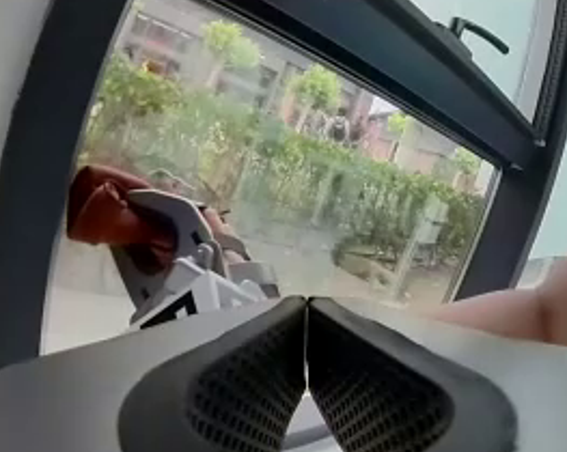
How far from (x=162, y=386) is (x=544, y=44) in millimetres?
977

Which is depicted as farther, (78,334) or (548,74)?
(548,74)

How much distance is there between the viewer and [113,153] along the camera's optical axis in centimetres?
33.8

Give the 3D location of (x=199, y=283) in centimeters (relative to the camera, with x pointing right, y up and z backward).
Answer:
(-5.7, -4.0, -22.9)

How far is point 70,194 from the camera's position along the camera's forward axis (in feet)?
0.895

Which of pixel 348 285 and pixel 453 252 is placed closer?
pixel 348 285

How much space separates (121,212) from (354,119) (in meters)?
0.352

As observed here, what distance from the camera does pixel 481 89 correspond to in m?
0.444

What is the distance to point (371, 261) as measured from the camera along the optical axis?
0.642 m

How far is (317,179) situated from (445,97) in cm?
22.9

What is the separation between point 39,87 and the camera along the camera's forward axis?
0.553ft

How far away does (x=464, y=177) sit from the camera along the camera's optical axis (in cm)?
68.5

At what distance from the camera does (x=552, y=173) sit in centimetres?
65.1

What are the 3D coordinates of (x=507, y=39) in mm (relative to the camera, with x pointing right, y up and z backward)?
(503, 384, -547)

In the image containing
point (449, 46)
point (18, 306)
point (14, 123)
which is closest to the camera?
point (14, 123)

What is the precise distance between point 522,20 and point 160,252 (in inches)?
34.77

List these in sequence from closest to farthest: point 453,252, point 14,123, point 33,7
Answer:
1. point 33,7
2. point 14,123
3. point 453,252

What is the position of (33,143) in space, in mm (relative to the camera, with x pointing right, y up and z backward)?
(-165, 44, -183)

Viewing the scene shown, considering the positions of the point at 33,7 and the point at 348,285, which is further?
the point at 348,285

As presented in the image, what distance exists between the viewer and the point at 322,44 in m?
0.344

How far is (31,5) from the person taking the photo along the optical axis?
0.432ft

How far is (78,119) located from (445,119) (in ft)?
1.712

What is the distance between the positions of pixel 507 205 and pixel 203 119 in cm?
74.1
